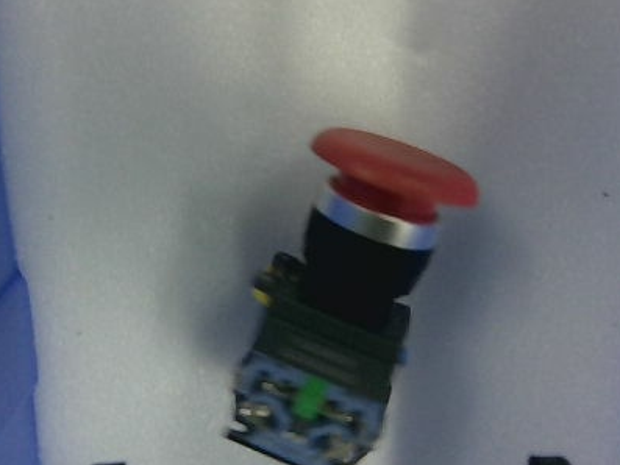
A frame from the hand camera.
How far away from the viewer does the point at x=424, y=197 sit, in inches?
about 6.8 inches
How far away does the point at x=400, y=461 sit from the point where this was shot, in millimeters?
about 229 millimeters
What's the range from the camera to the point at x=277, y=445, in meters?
about 0.180 meters
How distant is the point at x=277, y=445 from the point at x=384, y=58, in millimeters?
about 103 millimeters
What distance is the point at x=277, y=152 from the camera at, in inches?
about 7.7 inches
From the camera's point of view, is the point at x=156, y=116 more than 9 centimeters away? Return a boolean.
true
